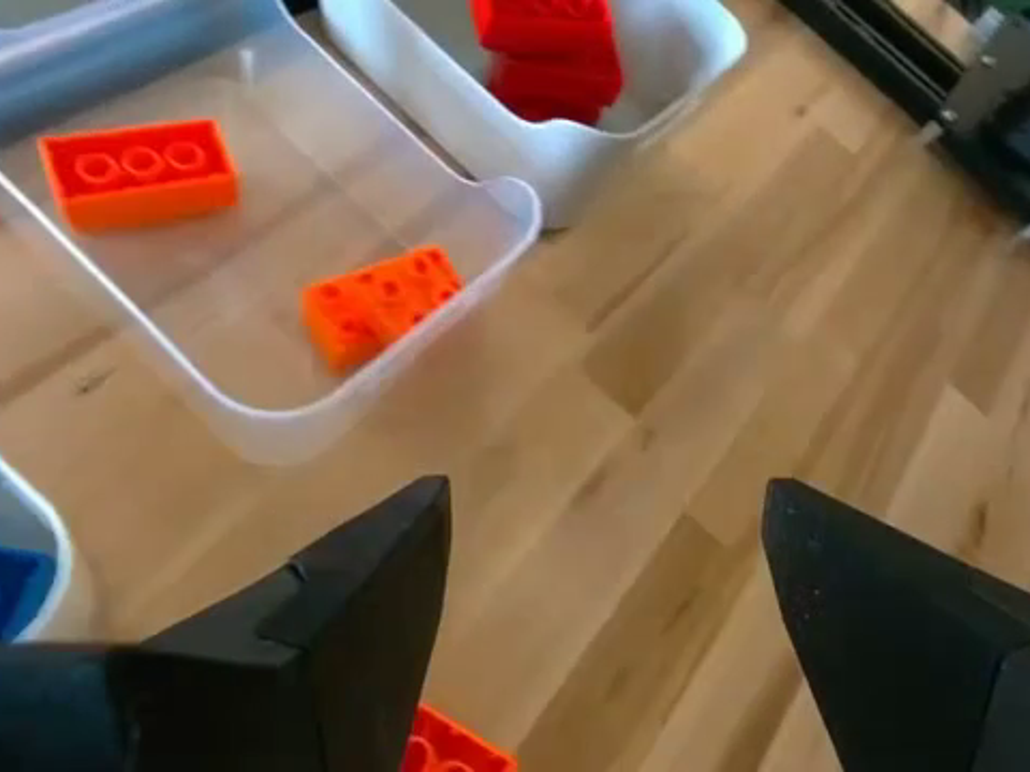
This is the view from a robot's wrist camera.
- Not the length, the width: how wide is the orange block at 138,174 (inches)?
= 1.6
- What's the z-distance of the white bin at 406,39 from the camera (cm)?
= 31.9
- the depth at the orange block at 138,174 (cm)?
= 27.3
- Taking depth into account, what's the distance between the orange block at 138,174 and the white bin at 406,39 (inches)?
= 5.2
